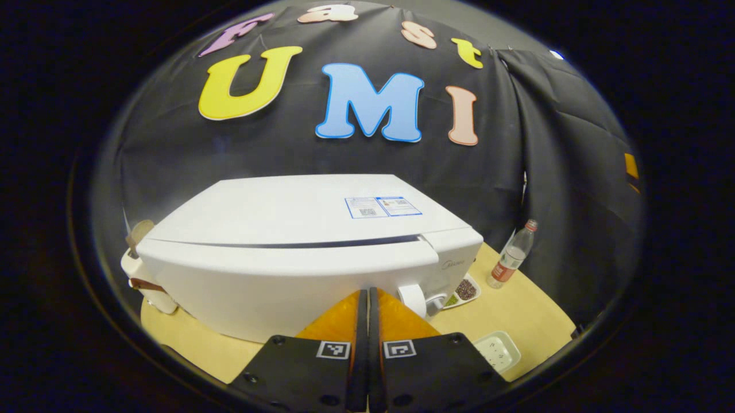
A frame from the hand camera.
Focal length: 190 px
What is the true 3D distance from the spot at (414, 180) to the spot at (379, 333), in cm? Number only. 60.7
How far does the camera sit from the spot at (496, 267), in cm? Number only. 37.2
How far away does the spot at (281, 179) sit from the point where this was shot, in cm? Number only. 32.4
